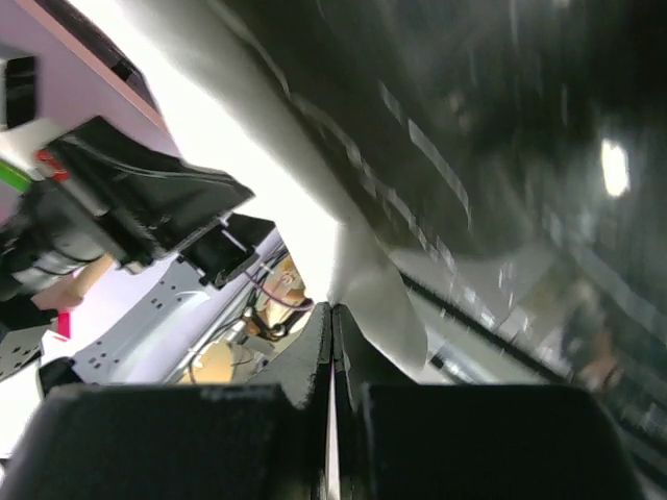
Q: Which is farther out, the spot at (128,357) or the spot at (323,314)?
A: spot at (128,357)
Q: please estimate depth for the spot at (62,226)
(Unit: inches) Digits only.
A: 10.7
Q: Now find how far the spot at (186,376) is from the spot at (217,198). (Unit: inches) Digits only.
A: 34.3
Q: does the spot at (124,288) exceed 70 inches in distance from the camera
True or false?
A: false
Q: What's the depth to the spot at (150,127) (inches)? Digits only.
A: 29.7
